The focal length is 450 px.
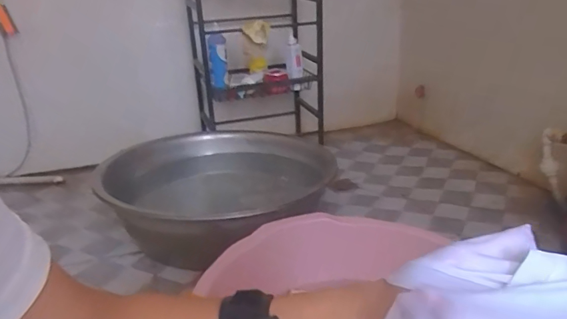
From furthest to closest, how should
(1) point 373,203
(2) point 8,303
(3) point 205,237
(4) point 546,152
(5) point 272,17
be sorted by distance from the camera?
(5) point 272,17 → (1) point 373,203 → (4) point 546,152 → (3) point 205,237 → (2) point 8,303

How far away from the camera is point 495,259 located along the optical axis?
287 mm

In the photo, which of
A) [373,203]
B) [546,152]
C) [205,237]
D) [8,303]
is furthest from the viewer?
[373,203]

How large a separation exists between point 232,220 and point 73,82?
1147 millimetres

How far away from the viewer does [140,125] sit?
193.8 centimetres

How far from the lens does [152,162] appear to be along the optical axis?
1.666 meters

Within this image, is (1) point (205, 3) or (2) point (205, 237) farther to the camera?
(1) point (205, 3)

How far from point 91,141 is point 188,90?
0.493 m

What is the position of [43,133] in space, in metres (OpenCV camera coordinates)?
(-1.029, -0.110, 1.948)

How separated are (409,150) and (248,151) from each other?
0.779 meters

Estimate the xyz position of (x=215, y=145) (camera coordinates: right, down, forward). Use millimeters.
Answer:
(-259, -55, 1708)

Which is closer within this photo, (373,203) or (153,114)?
(373,203)

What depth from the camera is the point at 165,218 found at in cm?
111.5

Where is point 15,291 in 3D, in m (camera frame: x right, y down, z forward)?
(-0.158, 0.078, 0.268)

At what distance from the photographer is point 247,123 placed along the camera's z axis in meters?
2.086

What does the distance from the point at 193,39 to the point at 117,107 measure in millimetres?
436

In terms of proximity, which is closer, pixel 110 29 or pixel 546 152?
pixel 546 152

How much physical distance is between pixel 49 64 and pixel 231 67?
74.9 cm

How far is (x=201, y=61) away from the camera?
1.839 meters

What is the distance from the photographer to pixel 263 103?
6.926 ft

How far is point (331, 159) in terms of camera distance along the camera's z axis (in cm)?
151.2

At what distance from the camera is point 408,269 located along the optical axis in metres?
0.298

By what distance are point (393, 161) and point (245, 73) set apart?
30.12 inches
